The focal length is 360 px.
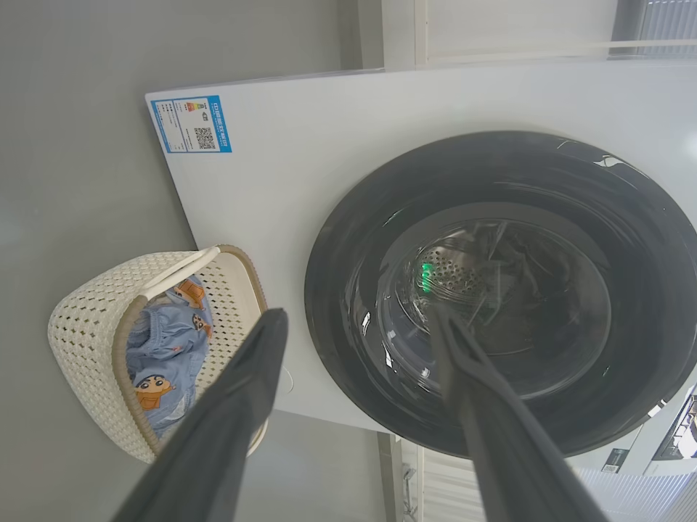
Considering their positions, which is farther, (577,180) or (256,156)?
(256,156)

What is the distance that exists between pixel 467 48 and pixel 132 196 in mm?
822

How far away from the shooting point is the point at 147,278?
378mm

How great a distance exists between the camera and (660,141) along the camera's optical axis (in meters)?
0.32

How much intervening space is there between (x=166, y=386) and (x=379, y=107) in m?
0.41

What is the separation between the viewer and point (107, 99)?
42.4 centimetres

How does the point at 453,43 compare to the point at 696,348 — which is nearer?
the point at 696,348

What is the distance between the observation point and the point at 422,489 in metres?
1.42

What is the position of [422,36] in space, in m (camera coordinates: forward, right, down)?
(0.859, 0.181, -0.553)

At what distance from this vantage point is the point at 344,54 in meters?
0.88

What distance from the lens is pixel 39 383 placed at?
0.38m

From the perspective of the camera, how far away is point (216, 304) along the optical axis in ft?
1.81

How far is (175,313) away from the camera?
0.47 m

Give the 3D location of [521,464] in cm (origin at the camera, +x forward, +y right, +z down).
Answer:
(6.5, 3.2, 3.8)

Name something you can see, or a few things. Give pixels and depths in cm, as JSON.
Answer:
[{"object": "basket", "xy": [99, 318], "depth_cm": 35.6}, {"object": "door", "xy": [652, 290], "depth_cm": 35.7}]

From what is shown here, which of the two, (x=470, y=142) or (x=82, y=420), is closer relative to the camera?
(x=470, y=142)

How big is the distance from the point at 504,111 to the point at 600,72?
3.42 inches

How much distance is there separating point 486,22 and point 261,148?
2.423ft
